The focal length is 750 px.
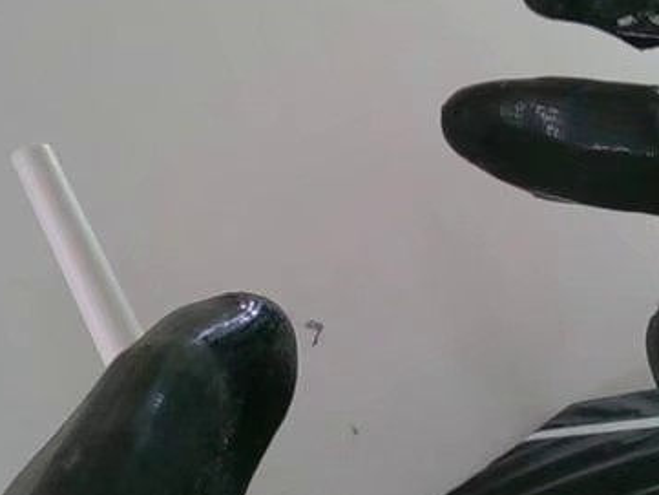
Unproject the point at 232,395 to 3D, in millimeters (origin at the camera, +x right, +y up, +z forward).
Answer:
(-10, -16, 82)

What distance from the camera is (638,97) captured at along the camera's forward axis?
0.544 ft

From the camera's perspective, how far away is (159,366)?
7.5 centimetres

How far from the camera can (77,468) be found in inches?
2.52

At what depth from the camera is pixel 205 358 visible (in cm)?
7.9

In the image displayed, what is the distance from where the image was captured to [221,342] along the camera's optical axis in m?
0.084

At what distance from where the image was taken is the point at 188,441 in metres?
0.071

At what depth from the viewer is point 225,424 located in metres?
0.079

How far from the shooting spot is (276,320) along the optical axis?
0.099 m

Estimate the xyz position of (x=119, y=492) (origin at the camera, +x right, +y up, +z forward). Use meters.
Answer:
(-0.017, -0.020, 0.063)

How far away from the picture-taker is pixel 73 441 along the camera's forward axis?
0.217ft
